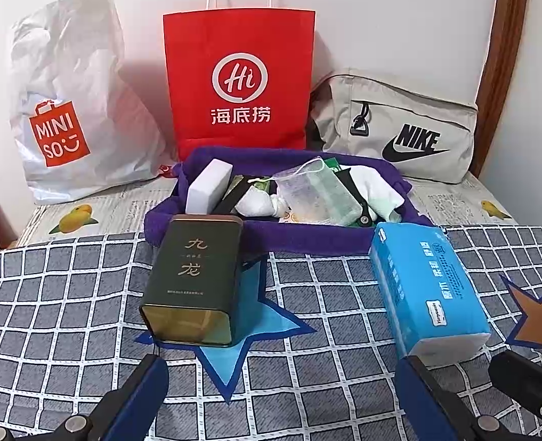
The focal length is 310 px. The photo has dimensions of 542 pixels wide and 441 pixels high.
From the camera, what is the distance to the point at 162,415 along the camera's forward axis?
0.682 feet

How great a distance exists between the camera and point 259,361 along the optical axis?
0.848ft

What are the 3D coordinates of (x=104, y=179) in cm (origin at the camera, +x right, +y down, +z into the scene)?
(-26.1, -7.4, 44.1)

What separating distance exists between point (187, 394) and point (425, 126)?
559 millimetres

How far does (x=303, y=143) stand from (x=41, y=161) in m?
0.44

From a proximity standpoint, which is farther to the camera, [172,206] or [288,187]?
[288,187]

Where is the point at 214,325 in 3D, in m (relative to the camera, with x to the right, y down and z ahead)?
(-0.049, 0.088, 0.251)

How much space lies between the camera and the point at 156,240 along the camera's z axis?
33.8 cm

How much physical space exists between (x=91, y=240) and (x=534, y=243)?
0.70 meters

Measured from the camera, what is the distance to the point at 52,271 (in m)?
0.32

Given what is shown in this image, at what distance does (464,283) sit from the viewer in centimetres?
26.8

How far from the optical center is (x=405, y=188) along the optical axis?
464 millimetres

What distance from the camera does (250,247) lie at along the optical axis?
1.192 ft

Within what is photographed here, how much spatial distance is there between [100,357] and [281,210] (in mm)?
277

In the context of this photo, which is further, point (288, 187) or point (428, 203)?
point (428, 203)

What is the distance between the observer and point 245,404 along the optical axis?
22.4 centimetres

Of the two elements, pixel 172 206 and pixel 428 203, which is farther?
pixel 428 203

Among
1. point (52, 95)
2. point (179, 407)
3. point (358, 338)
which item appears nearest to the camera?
point (179, 407)

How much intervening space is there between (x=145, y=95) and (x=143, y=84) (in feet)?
0.07

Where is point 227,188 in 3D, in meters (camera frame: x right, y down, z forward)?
(-0.059, -0.044, 0.427)

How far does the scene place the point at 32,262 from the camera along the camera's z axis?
0.33 metres

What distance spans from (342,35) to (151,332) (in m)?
0.61

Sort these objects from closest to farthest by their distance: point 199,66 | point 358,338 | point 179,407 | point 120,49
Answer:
point 179,407
point 358,338
point 120,49
point 199,66
